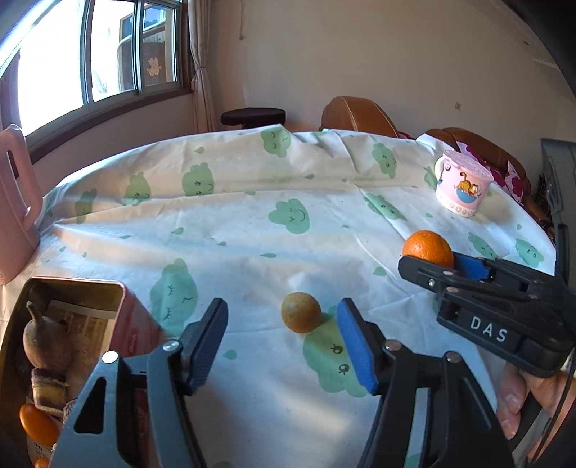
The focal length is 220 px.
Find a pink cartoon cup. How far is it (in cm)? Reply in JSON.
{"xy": [464, 181], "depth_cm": 23.3}
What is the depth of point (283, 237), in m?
0.211
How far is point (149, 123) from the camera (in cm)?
122.1
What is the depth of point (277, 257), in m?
0.187
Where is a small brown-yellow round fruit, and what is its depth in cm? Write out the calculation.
Location: (301, 311)
Opposite edges: (281, 312), (321, 312)
Size in the image = 321 - 281 = 40 px
Physical size ≈ 2.5 cm
Depth = focal length · physical size / size in the image = 220 · 2.5 / 40 = 13.8 cm
